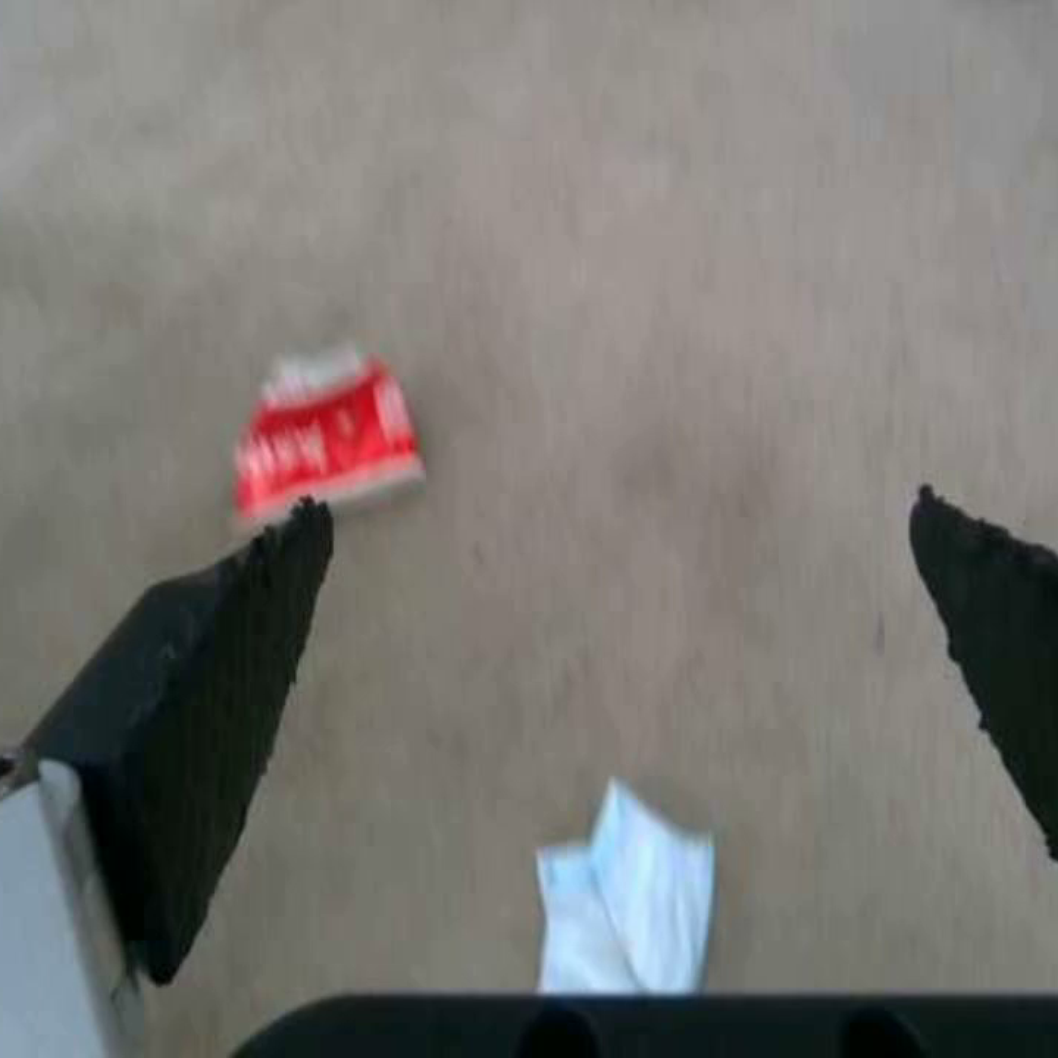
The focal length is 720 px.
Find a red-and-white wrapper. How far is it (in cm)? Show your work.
Location: (325, 437)
Edge pixels: (235, 453), (408, 405)
Size in pixels = sqrt((408 - 235)^2 + (453 - 405)^2) = 180 px
True size: about 14.9 cm
Distance from the camera = focal length * true size / size in pixels = 720 * 14.9 / 180 = 59.6 cm
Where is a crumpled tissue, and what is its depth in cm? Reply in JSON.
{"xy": [628, 907], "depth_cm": 43.1}
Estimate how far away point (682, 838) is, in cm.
44.7
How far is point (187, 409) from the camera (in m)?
0.698
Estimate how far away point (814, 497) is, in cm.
58.9
